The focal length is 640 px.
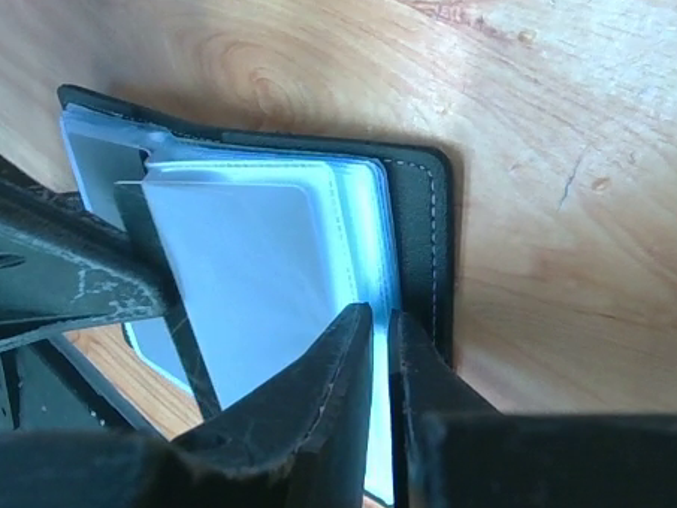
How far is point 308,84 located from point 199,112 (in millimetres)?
48

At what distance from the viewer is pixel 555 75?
109mm

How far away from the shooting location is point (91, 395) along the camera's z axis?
0.343m

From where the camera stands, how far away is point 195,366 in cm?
19.7

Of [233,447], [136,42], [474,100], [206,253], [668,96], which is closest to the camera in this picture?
[233,447]

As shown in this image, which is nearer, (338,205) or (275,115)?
(338,205)

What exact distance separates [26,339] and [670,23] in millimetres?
169

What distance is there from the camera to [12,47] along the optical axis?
0.266 metres

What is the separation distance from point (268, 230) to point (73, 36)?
0.417ft

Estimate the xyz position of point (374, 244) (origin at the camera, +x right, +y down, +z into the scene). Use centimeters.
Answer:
(0.8, -0.2, 14.0)

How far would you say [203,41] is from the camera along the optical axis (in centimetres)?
17.7

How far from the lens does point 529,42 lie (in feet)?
0.364

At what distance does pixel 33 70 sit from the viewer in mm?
258

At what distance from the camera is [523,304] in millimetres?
129

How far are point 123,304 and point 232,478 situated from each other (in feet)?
0.448

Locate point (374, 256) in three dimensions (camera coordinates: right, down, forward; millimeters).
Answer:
(8, 0, 141)

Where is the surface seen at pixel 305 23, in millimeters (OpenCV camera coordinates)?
(-7, -53, 148)

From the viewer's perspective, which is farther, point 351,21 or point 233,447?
point 351,21

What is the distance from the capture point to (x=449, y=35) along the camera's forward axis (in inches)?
4.82

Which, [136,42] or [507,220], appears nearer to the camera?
[507,220]

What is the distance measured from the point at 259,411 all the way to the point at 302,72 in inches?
3.63

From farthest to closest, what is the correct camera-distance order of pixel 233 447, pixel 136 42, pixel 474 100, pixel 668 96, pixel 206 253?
pixel 136 42, pixel 206 253, pixel 474 100, pixel 668 96, pixel 233 447

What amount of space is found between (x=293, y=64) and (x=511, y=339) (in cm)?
8.2
